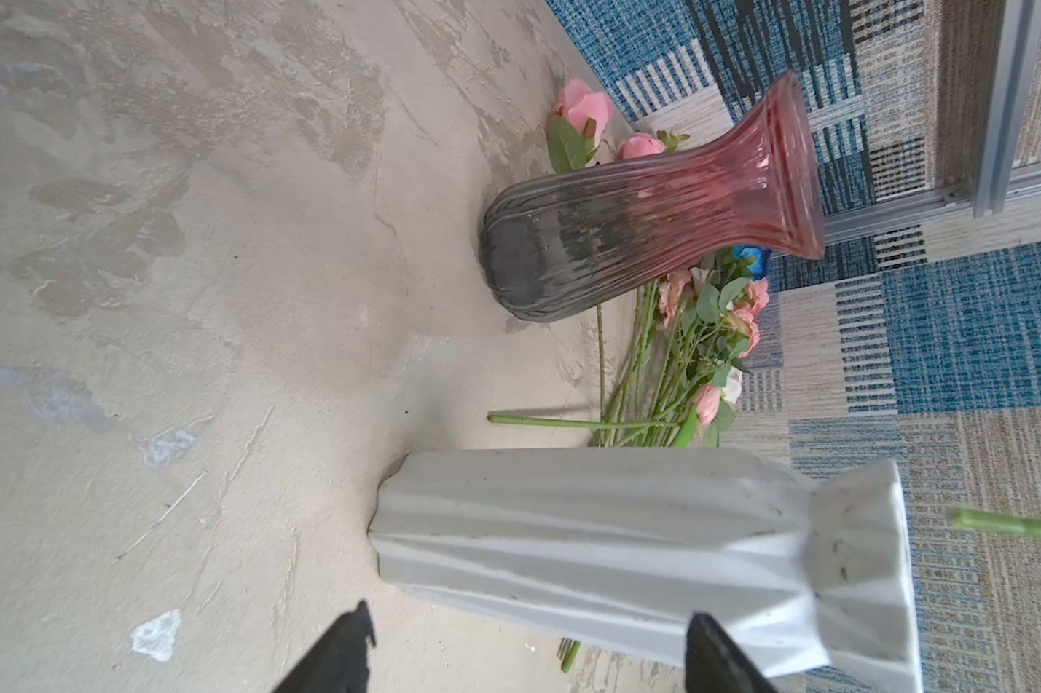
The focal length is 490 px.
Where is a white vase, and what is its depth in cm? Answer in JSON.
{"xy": [582, 543], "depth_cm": 19.1}
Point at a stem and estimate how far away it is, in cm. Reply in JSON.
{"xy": [1000, 521], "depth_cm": 61.1}
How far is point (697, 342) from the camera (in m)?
0.629
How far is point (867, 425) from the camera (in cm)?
72.7
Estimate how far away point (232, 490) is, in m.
0.222
